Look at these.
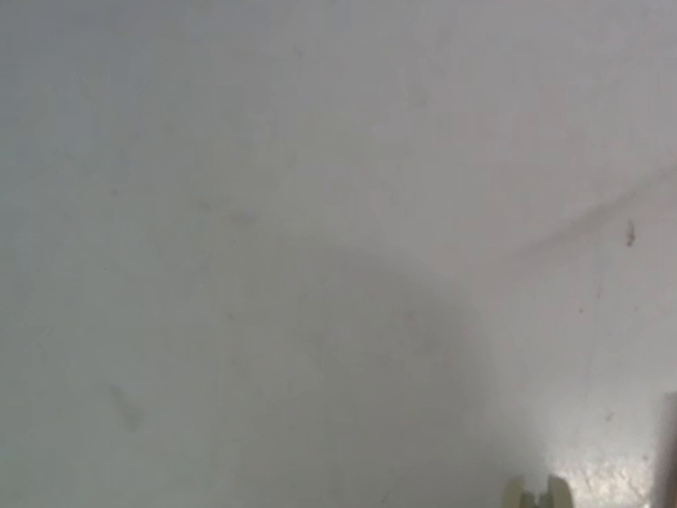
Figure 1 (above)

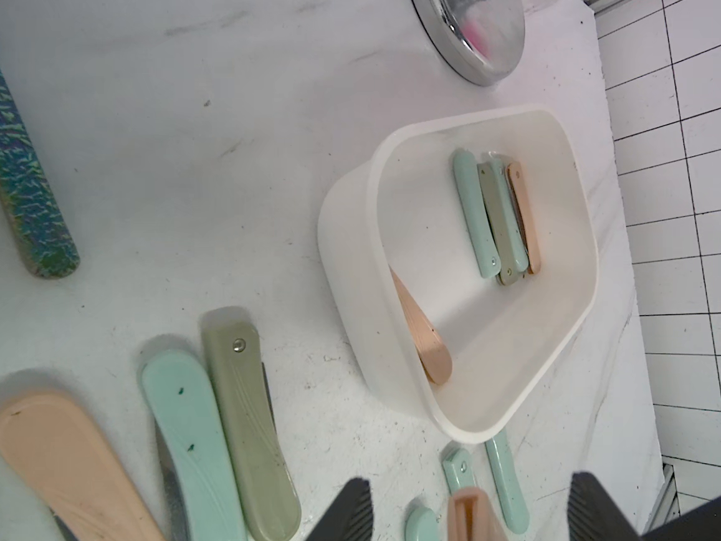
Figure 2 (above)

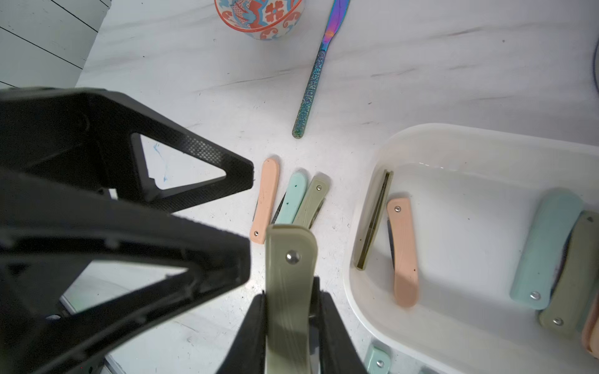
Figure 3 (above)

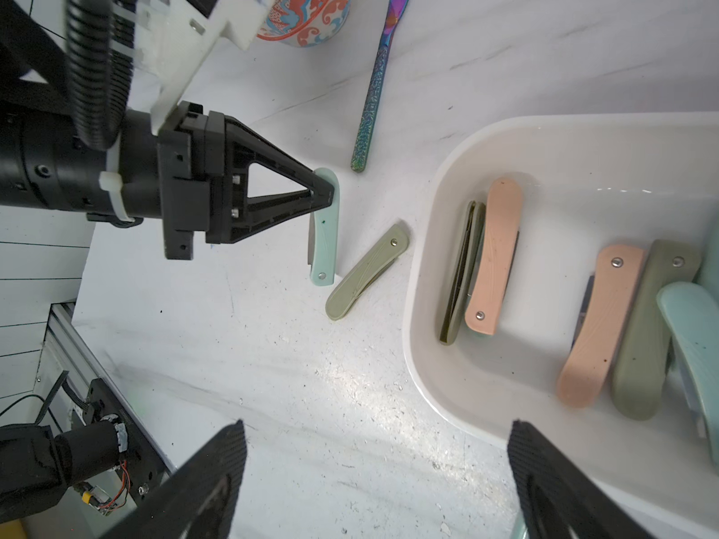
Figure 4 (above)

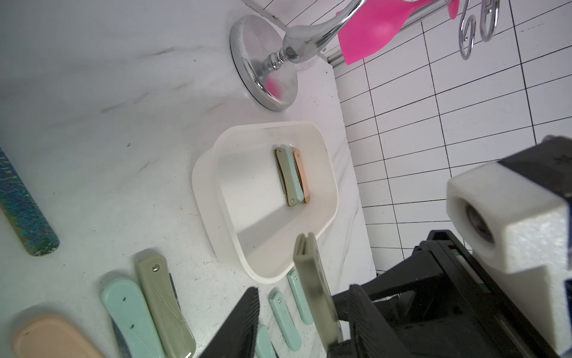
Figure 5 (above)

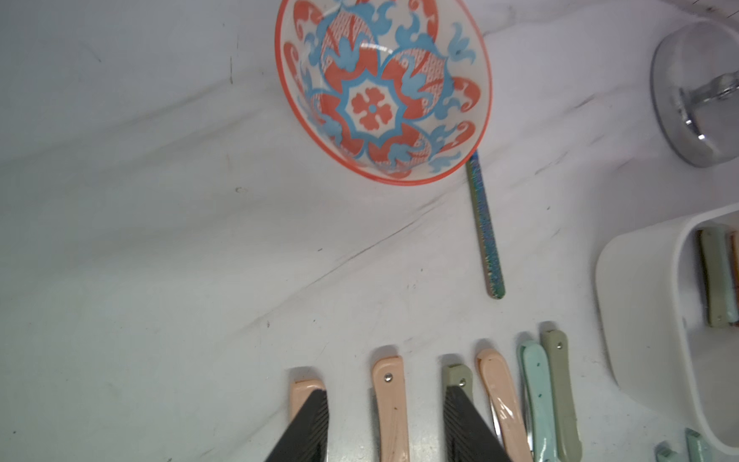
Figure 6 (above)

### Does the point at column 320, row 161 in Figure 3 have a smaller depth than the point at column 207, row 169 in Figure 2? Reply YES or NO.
NO.

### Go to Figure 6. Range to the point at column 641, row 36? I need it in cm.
29.8 centimeters.

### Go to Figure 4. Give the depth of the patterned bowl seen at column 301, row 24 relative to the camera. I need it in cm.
25.8 centimeters.

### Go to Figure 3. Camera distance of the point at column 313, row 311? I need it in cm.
9.0 centimeters.

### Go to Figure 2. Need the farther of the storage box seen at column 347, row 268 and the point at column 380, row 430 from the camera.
The point at column 380, row 430.

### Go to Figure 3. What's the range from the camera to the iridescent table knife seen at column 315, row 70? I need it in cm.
26.0 centimeters.

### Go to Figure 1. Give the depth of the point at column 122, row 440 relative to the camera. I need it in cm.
9.6 centimeters.

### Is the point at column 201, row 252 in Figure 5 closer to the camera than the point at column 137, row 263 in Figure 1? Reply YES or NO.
NO.

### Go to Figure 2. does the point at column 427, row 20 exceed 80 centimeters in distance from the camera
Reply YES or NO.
NO.

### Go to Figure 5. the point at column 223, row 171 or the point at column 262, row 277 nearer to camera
The point at column 262, row 277.

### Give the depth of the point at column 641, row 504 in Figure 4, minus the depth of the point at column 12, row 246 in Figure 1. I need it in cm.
3.8 centimeters.

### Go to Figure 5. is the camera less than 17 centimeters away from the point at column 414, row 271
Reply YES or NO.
YES.

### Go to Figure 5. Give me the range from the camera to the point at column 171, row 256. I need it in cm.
19.9 centimeters.

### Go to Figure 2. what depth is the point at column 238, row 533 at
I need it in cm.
20.1 centimeters.

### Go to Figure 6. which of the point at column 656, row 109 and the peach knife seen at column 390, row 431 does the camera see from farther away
The point at column 656, row 109.

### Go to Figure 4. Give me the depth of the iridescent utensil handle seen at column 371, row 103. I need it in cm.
27.5 centimeters.

